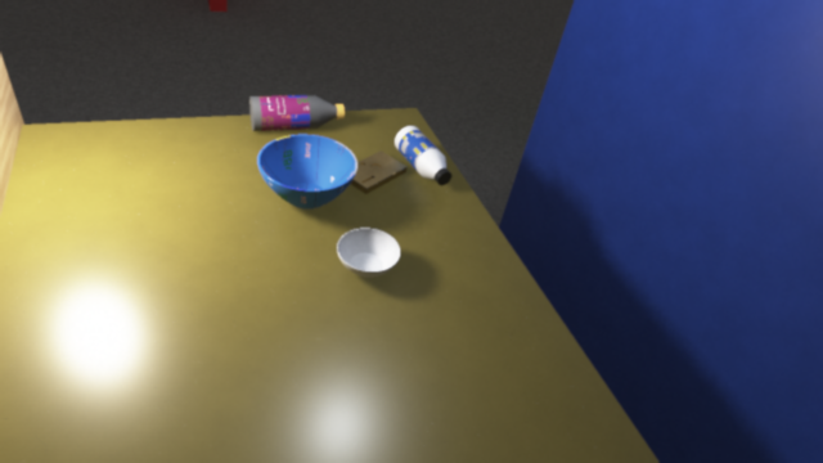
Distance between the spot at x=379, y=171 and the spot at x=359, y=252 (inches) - 8.4 inches
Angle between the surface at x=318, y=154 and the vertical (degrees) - 30°
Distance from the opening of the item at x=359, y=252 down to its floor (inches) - 1.3 inches
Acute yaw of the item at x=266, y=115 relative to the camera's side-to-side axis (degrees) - 18°
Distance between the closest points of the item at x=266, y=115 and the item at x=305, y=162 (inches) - 4.6 inches
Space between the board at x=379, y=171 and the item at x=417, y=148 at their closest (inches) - 0.4 inches
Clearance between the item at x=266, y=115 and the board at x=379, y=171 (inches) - 4.5 inches
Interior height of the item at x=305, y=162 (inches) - 2.8 inches
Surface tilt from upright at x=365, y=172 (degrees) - 88°
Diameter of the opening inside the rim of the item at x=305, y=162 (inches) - 6.1 inches
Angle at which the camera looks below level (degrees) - 40°
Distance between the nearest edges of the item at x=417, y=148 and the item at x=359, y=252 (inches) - 7.6 inches
